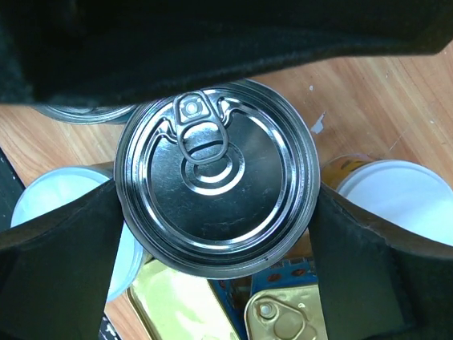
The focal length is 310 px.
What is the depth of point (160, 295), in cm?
19.8
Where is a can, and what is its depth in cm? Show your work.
Position in the image: (217, 173)
Endpoints: (122, 208), (316, 158)
Apparent size = √((316 − 122)² + (208 − 158)²) = 200 px
Physical size ≈ 8.1 cm
Distance from the camera = focal length × physical size / apparent size = 310 × 8.1 / 200 = 12.6 cm
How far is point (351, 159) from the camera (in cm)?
19.8
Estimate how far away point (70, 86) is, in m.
0.039
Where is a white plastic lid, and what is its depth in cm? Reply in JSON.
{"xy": [402, 192], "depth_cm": 15.6}
